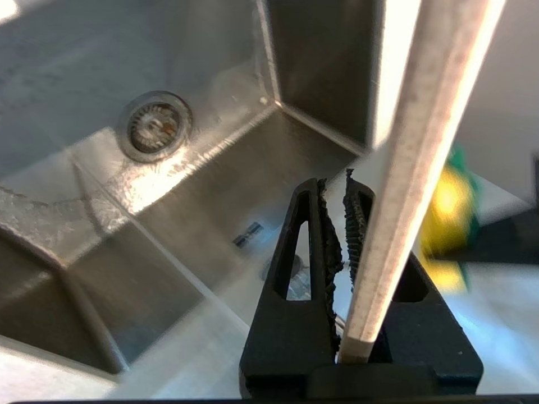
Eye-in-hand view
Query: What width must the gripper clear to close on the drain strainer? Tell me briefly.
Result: That'd be about 11.0cm.
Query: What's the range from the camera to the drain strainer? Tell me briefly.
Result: Estimated at 53.7cm.
